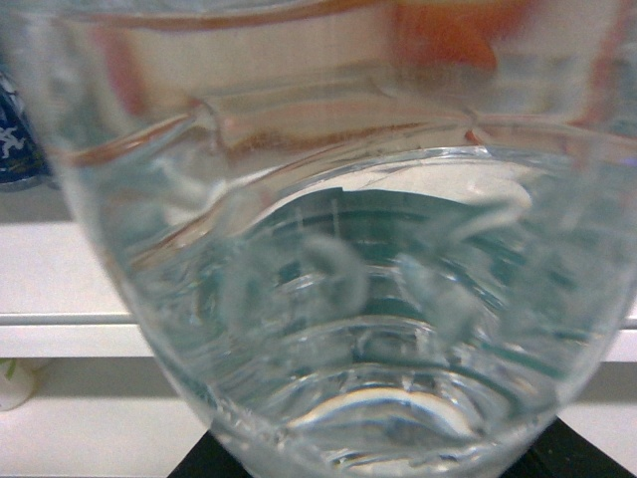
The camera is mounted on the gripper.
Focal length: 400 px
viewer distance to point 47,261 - 364 mm
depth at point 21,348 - 310 mm
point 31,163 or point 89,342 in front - point 89,342
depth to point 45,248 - 381 mm
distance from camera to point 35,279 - 344 mm
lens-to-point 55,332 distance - 303 mm
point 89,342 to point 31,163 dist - 306 mm
